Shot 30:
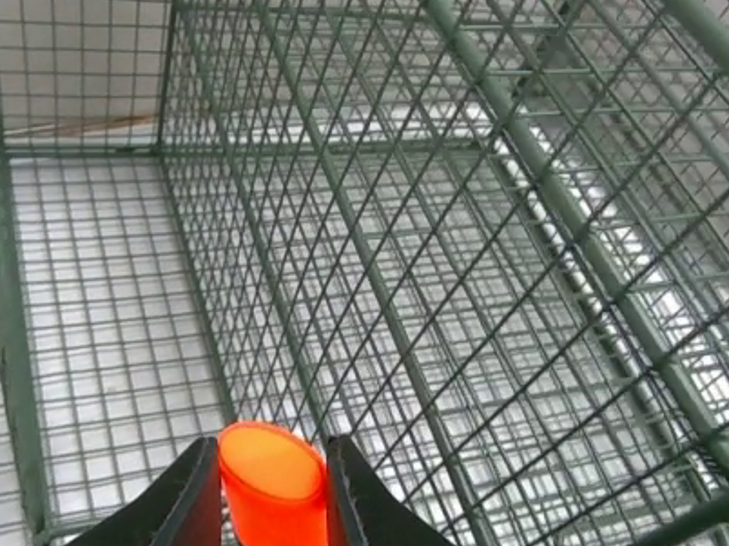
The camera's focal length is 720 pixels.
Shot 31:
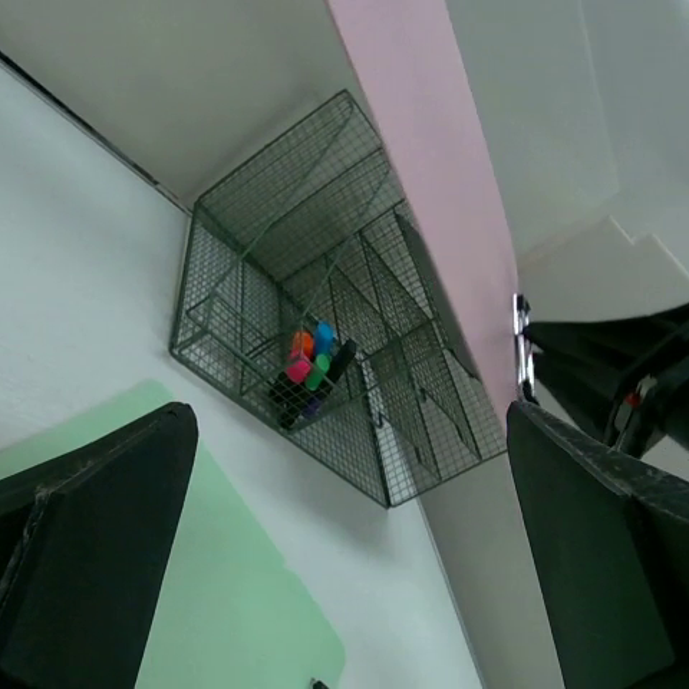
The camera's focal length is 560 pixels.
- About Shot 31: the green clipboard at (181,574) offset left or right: left by 12.9cm
